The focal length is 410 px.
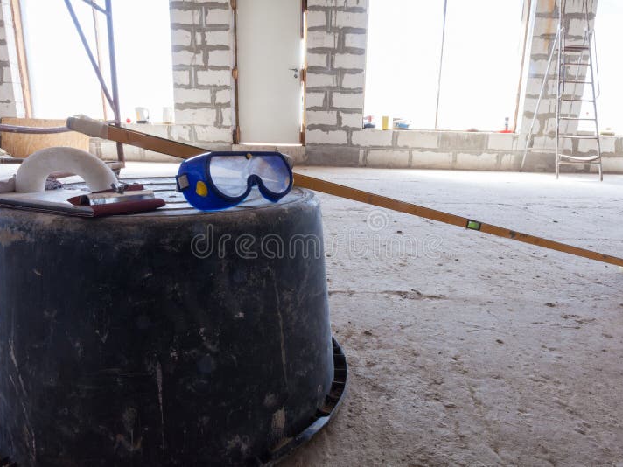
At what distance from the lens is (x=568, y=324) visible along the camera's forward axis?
3.81 ft

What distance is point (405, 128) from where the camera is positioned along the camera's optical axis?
5.63 meters

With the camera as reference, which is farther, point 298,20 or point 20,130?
point 298,20

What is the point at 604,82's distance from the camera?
586 cm

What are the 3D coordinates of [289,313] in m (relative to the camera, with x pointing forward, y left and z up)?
(0.66, 0.04, -0.13)

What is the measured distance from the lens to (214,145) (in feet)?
18.2

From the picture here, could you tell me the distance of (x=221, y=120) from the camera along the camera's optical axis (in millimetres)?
5512

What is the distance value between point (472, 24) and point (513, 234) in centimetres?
560

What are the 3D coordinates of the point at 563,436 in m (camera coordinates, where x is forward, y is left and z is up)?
(0.74, -0.46, -0.37)

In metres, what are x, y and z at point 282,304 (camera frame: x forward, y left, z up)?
(0.64, 0.05, -0.11)

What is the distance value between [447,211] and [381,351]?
1.72 m

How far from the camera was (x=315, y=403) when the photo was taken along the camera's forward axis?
0.76 m

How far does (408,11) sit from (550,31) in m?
1.85

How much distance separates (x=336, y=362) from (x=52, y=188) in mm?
680

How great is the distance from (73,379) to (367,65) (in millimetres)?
5642

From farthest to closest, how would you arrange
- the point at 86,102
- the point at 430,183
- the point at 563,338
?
the point at 86,102 → the point at 430,183 → the point at 563,338

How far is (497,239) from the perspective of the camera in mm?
2012

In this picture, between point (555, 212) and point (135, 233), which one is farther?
point (555, 212)

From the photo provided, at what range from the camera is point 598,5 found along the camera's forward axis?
18.1 ft

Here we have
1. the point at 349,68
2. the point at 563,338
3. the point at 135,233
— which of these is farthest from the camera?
the point at 349,68

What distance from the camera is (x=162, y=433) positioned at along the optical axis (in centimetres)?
59

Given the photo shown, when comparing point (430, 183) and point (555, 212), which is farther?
point (430, 183)

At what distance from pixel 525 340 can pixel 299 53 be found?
5285mm
